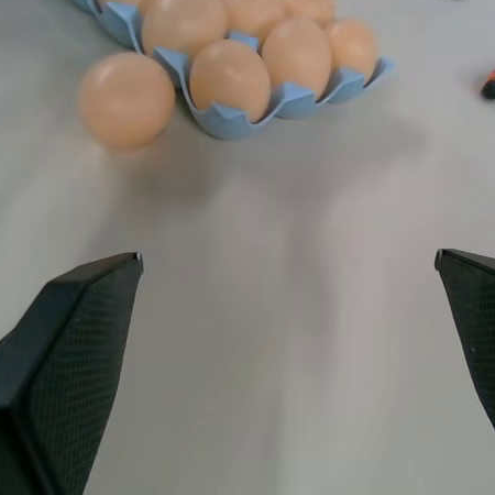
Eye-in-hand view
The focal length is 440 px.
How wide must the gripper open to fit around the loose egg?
1.7 inches
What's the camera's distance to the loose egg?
7.4 inches
